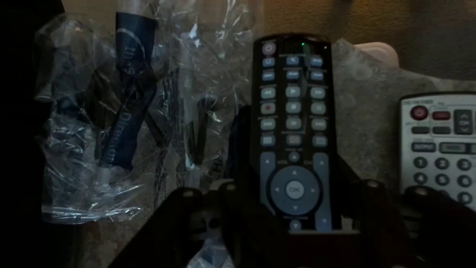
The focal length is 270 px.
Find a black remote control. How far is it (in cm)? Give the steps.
Location: (293, 150)
Edges: (250, 135), (335, 131)
Size in pixels = √((335 - 250)² + (135 - 131)²) = 85 px
Actual size ≈ 4.5 cm
Depth = focal length · actual size / size in pixels = 270 · 4.5 / 85 = 14.3 cm
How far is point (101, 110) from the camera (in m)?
0.206
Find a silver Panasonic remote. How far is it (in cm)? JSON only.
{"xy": [438, 112], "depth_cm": 15.7}
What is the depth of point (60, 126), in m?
0.194
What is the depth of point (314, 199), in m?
0.136
